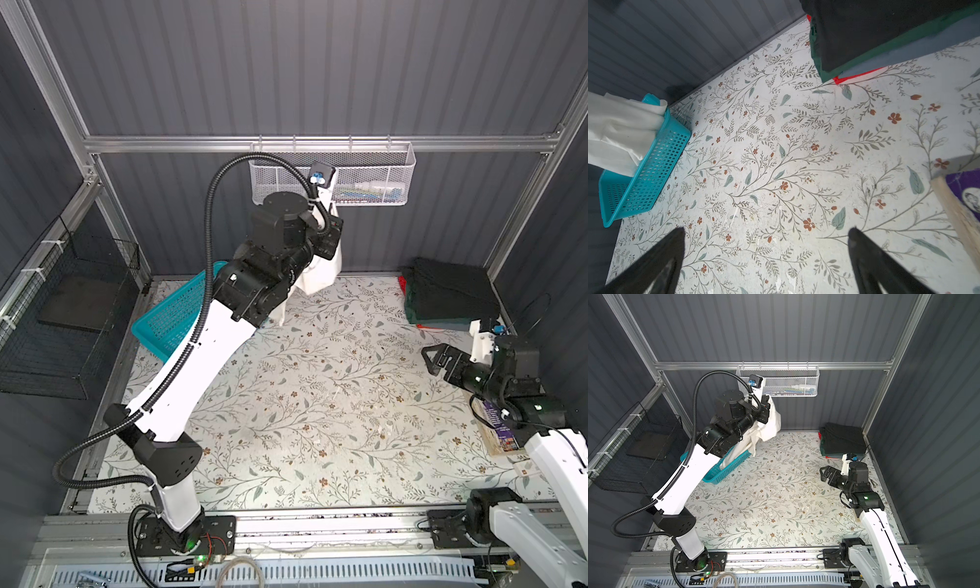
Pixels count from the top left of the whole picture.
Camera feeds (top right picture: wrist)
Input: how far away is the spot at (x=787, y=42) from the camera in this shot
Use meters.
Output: roughly 0.436 meters
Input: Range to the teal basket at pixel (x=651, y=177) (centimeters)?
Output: roughly 46.0 centimeters
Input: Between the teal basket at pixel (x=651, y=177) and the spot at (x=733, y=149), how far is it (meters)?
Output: roughly 0.285 meters
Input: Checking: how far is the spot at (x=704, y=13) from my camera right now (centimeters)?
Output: roughly 41.6 centimeters
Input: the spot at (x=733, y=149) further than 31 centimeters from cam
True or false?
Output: true
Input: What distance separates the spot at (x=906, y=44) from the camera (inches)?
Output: roughly 10.0 inches
